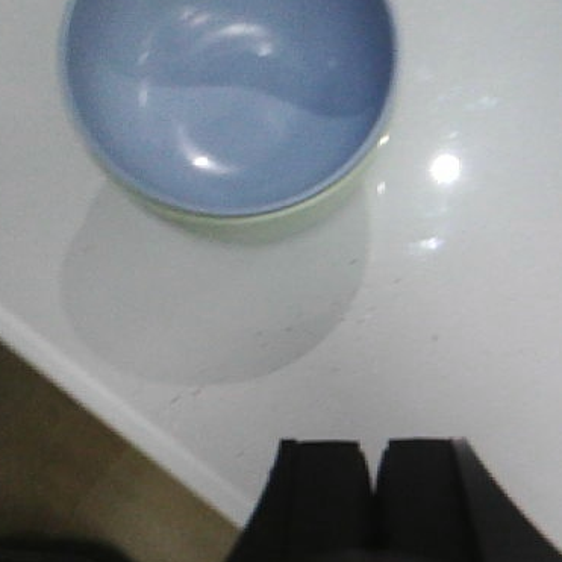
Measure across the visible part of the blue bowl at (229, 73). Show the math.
True size ~ 13.1 cm
Edge pixels: (65, 84), (391, 84)
Size in pixels = 391 - 65 = 326 px
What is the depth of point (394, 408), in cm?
32.2
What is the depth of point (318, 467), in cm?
10.3
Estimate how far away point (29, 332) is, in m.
0.333
